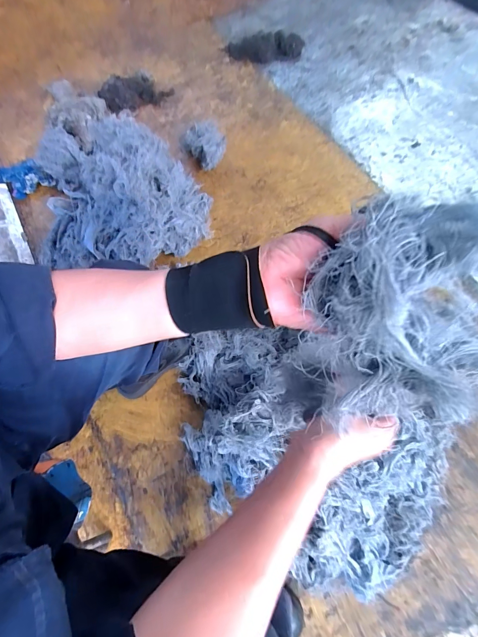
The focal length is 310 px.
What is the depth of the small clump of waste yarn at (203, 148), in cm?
99.5
